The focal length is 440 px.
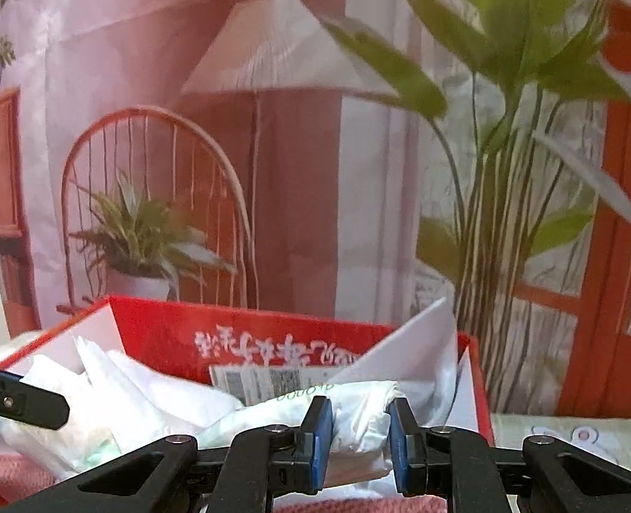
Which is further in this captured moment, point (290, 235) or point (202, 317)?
point (290, 235)

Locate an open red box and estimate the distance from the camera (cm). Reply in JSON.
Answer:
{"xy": [285, 343], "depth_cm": 33.0}

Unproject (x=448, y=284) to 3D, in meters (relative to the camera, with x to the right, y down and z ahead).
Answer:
(0.145, 0.030, 0.480)

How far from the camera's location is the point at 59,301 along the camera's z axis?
782 millimetres

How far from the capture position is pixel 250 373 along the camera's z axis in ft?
1.12

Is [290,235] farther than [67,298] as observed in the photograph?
No

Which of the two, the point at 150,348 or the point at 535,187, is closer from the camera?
the point at 150,348

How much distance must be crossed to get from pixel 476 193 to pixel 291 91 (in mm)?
237

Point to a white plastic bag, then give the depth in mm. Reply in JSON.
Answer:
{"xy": [360, 413], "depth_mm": 125}

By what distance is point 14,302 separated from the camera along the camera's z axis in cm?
85.7

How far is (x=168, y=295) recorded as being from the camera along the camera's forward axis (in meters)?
0.65

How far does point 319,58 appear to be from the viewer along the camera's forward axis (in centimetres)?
47.5

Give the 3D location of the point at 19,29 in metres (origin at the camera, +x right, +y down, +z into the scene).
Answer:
(-0.608, -0.473, 0.679)

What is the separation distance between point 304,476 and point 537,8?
47.1 centimetres

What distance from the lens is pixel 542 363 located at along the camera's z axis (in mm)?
445

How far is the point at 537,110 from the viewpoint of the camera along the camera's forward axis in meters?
0.40

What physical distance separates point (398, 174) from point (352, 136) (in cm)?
6.6

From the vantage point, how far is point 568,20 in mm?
357

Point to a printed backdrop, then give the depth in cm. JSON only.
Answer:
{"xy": [273, 93], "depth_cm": 50.8}

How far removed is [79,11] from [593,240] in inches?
32.55
